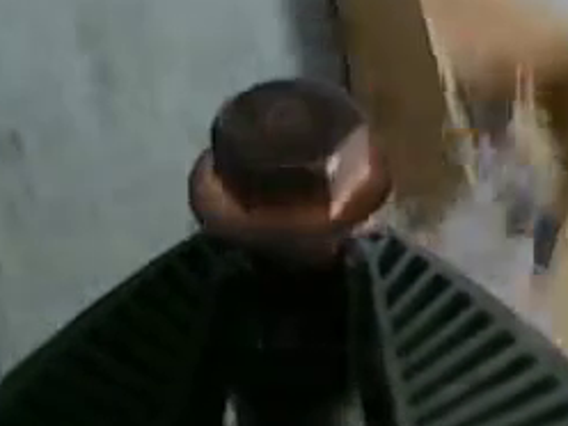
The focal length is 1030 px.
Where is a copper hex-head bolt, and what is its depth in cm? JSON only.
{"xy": [289, 177], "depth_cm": 11.5}
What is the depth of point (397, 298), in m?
0.114
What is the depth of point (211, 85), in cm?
30.4
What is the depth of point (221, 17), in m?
0.325
